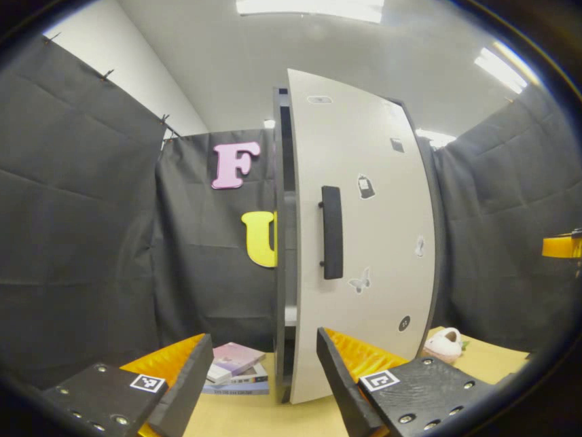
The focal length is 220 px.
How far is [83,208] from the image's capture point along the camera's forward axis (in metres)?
0.536

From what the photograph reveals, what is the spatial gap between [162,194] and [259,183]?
55.1 cm

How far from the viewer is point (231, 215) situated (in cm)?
108.1

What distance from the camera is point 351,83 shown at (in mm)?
1958

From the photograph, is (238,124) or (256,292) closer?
(256,292)

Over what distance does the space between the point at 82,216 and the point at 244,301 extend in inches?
32.68

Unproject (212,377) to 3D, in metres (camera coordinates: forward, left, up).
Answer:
(0.408, 0.188, -0.493)

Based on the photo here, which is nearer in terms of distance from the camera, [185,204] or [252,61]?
[185,204]

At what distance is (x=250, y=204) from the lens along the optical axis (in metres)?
1.118

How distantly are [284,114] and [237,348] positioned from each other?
851 mm

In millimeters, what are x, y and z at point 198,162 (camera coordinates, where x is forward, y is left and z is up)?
(1188, 551, 393)

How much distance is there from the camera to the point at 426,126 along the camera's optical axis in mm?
2235

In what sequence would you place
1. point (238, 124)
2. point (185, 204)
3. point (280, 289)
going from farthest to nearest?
point (238, 124), point (185, 204), point (280, 289)

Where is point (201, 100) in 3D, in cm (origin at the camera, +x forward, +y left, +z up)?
(218.2, 106.5, 170.7)

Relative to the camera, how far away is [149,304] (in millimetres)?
835

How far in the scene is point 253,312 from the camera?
3.037 feet

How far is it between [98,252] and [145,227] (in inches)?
13.96

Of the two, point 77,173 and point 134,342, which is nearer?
point 77,173

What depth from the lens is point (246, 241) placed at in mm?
1034

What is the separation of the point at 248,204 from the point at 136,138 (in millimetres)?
767

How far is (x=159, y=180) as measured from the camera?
105.6 centimetres

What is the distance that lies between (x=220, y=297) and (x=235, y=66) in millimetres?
2362

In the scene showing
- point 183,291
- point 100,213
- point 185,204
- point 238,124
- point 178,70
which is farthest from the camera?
point 238,124
